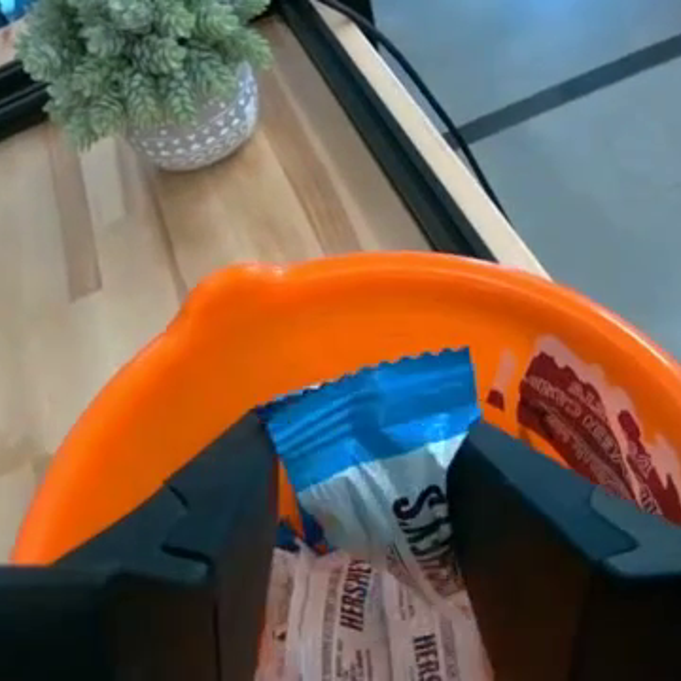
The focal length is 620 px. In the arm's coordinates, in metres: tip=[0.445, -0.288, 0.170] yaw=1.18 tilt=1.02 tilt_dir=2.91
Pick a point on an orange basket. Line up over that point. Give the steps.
Orange basket: pixel (277, 328)
Going straight down, the gripper lands at: (374, 443)
Gap right in the picture ≈ -0.031 m
Gap up in the picture ≈ 0.057 m
Picture right, in the arm's axes = (cos(yaw), sin(yaw)) = (cos(1.18), sin(1.18)) = (0.381, 0.925)
Picture up, in the arm's axes = (-sin(yaw), cos(yaw)) = (-0.925, 0.381)
Move = gap right × picture right + gap up × picture up = -0.031 × (0.381, 0.925) + 0.057 × (-0.925, 0.381) = (-0.065, -0.007) m
Goal = tip + move = (0.445, -0.288) + (-0.065, -0.007) = (0.380, -0.295) m
Length of the move = √((-0.065)² + (-0.007)²) = 0.065 m
Lined up before the move (within 0.02 m)? 0.065 ≥ 0.02, so no
